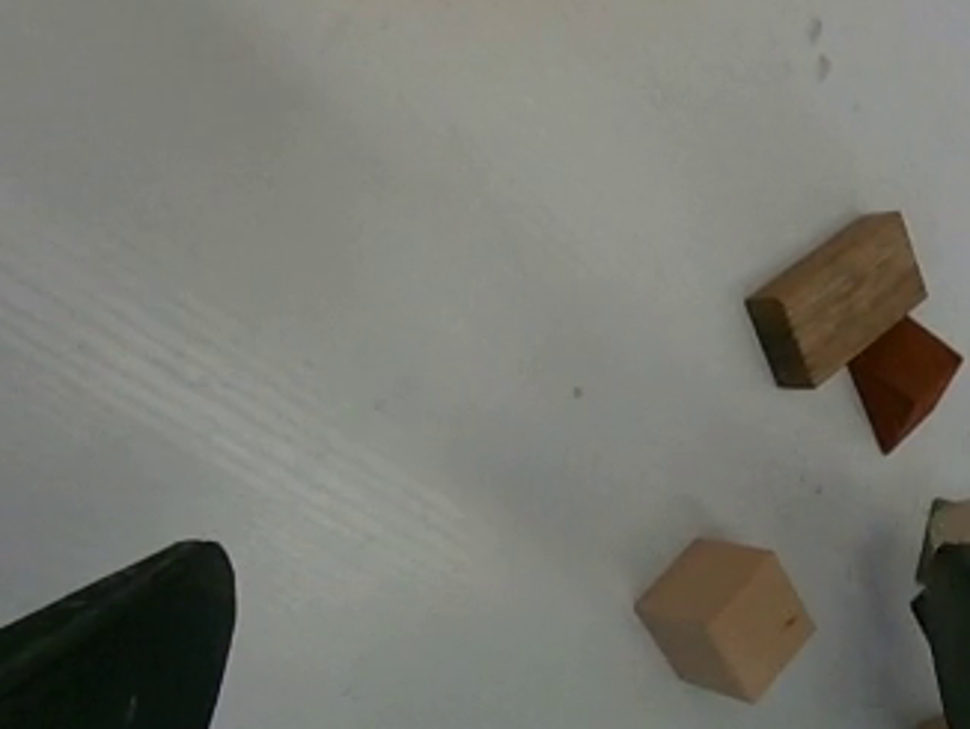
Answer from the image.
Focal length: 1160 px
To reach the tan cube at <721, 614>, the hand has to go right.
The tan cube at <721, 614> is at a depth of 29.2 centimetres.
